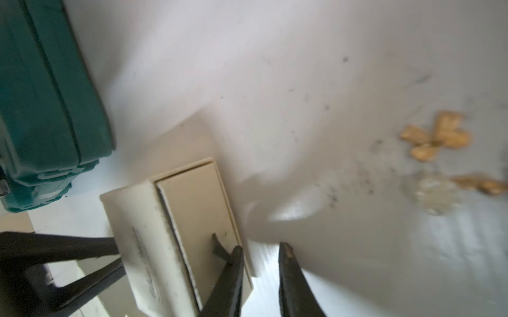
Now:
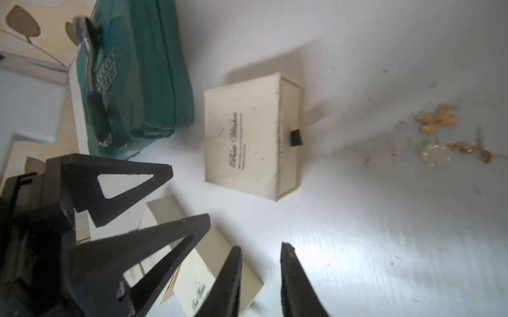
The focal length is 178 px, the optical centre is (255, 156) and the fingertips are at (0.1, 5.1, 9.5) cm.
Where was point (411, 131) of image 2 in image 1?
[395, 155]
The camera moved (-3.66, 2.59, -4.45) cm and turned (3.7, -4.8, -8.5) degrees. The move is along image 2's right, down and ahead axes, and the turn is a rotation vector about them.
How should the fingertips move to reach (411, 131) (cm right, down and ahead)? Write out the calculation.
Match in image 1: (395, 155)
Lens distortion: small
Without the rotation = (395, 155) rotated by (-3.7, 4.8, 8.5) degrees = (419, 190)
Shift in y = 190 - 131 = 59 px
Pixels from centre = 190 - 156 = 34 px
Depth = (focal length * move down - pixels from centre * move ahead) / shift = (178 * 2.59 - 34 * (-4.45)) / 59 = (461.02 - (-151.3)) / 59 = 612.32 / 59 = 10.4 cm
Right of the camera = (x - centre x) * depth / focal length = (411 - 255) * 10.4 / 178 = 9.1 cm
Down from the camera = (y - centre y) * depth / focal length = (131 - 156) * 10.4 / 178 = -1.5 cm
Offset = (right, down, depth) - fingertips = (9.1, -1.5, 10.4) - (0.1, 5.1, 9.5) = (9.0, -6.6, 0.9) cm
If I closed now, would that point be between the fingertips? no
